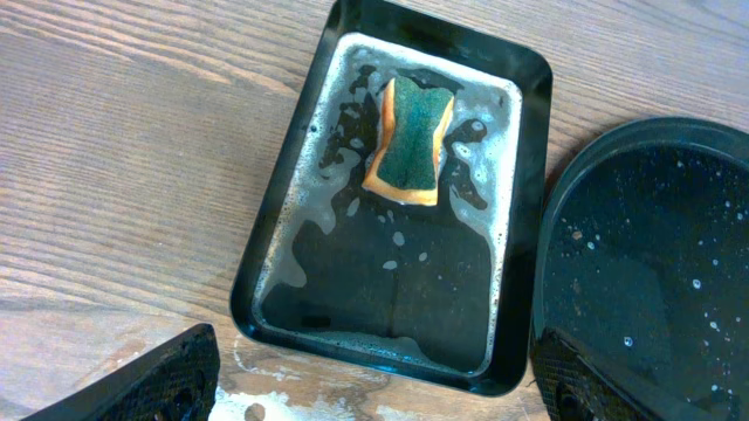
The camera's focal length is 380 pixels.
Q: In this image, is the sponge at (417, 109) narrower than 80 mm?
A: Yes
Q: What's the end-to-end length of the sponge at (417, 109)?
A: 90 mm
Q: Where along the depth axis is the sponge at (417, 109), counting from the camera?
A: 285 mm
